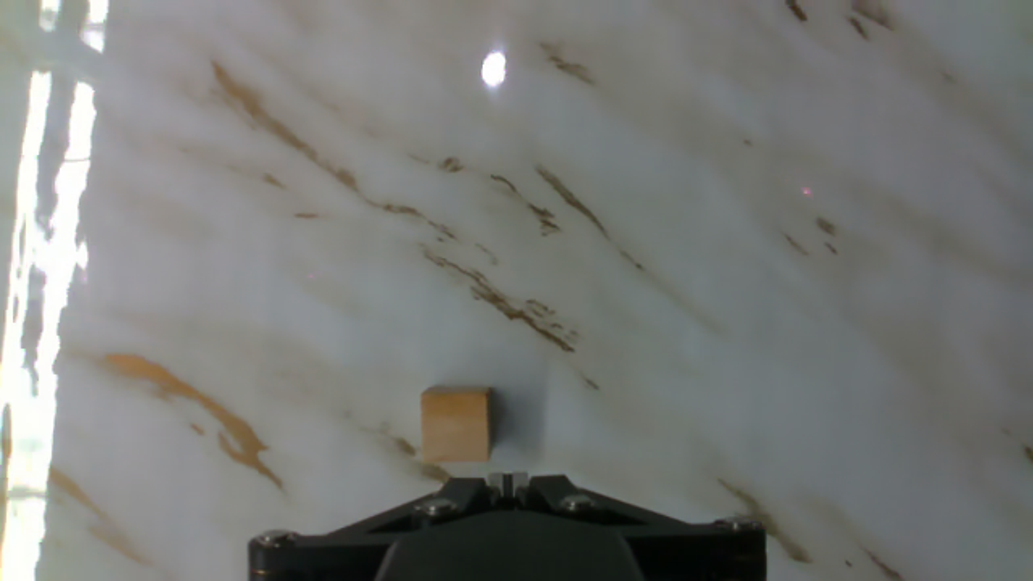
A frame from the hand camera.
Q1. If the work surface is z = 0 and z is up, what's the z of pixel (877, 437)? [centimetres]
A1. 0.0

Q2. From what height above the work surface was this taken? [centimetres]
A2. 35.0

